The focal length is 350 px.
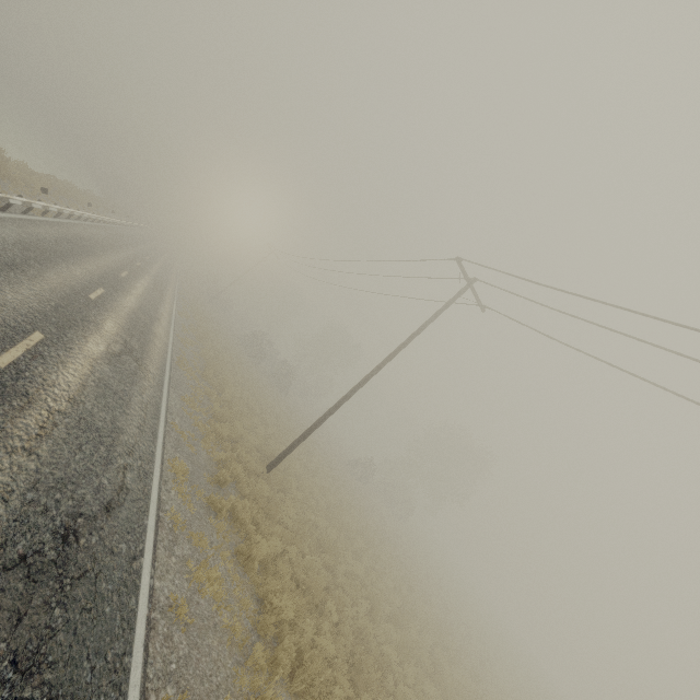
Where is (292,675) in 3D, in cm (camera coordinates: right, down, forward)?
(-117, 665, 715)

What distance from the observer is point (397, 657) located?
11172 millimetres

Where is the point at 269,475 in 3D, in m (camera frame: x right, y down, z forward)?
(-3.34, 5.21, 14.55)

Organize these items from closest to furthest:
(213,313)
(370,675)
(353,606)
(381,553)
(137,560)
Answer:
(137,560) → (370,675) → (353,606) → (381,553) → (213,313)

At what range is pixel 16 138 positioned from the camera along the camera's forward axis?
29.7 m

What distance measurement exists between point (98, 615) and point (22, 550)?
49.6 inches

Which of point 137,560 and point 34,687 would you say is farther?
point 137,560

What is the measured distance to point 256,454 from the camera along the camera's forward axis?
15273mm

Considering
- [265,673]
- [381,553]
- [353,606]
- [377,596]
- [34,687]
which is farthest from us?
[381,553]

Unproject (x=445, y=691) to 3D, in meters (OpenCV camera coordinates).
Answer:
(3.46, 12.35, 12.65)

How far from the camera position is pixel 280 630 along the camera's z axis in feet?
25.1

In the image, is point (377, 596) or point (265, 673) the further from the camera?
point (377, 596)

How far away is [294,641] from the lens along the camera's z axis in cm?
761

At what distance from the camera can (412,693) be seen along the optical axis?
9664 mm

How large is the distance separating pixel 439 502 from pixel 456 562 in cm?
2608

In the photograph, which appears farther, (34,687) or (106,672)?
(106,672)

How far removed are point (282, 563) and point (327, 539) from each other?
461 cm

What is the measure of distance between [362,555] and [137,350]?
13.5 metres

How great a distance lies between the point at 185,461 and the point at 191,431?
2085 millimetres

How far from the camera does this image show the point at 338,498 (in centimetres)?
2261
